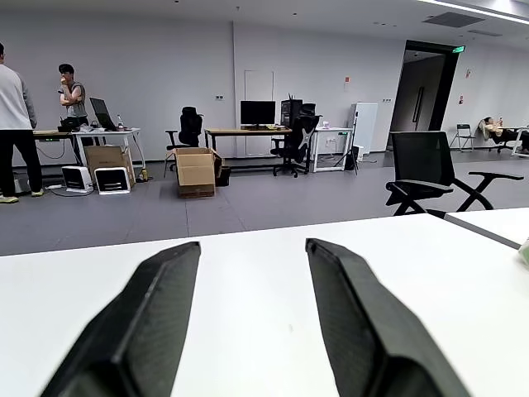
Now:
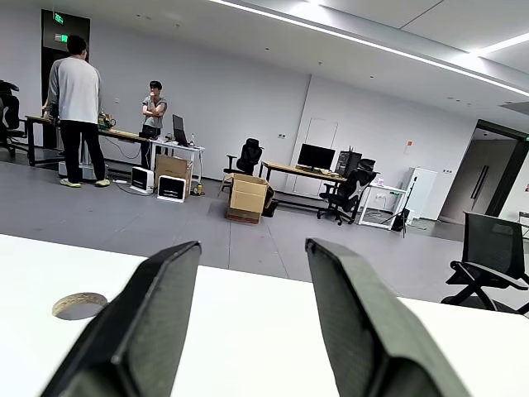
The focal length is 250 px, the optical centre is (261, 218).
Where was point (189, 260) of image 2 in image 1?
on the gripper
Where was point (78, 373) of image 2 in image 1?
on the gripper
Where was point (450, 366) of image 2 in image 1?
on the gripper
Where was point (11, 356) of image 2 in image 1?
out of view
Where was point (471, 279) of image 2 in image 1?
[405, 195]
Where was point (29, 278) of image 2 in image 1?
out of view
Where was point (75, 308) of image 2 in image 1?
out of view
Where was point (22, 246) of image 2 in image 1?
out of view
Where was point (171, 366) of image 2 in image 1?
on the gripper
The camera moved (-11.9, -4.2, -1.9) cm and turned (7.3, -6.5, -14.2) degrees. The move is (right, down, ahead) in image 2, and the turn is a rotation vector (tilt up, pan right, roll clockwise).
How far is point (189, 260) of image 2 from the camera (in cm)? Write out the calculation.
In image 1: it moves with the camera, so can't triangulate
Estimated depth ≈ 8.9 cm
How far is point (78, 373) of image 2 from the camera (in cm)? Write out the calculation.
In image 1: it moves with the camera, so can't triangulate
Estimated depth ≈ 4.6 cm
